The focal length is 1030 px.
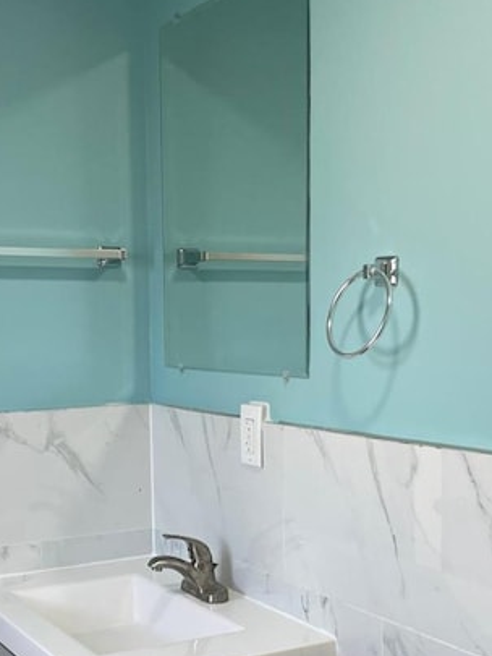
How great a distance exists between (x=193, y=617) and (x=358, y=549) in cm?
46

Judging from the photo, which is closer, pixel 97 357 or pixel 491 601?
pixel 491 601

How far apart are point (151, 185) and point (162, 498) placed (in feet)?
2.41

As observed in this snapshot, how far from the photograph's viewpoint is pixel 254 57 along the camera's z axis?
2.08m

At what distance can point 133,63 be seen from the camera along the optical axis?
96.2 inches

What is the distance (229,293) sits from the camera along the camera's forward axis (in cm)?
217

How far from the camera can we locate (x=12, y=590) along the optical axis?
216 cm

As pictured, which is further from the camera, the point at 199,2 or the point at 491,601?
the point at 199,2

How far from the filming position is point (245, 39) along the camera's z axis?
211cm

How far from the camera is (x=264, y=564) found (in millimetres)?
2002

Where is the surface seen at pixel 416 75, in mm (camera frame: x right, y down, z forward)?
(264, -389, 1633)

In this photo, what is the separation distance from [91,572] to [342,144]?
113cm

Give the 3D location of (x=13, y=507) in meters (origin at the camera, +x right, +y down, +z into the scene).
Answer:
(-0.52, 0.40, 2.27)

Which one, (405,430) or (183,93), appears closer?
(405,430)

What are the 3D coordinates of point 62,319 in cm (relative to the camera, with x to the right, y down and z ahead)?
(-42, -2, 235)

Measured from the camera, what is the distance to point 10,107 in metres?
2.29

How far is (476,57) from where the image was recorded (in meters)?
1.52

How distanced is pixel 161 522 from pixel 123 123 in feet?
3.08

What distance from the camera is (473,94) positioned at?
152 cm

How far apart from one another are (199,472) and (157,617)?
0.33 metres

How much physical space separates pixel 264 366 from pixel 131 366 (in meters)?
0.51
